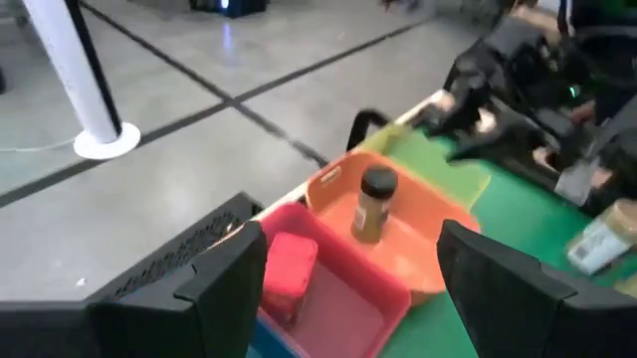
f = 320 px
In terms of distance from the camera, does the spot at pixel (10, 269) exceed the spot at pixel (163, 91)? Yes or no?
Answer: no
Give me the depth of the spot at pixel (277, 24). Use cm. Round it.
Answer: 319 centimetres
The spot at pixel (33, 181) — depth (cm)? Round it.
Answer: 150 centimetres
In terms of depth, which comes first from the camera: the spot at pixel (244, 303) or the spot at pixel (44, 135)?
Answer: the spot at pixel (244, 303)
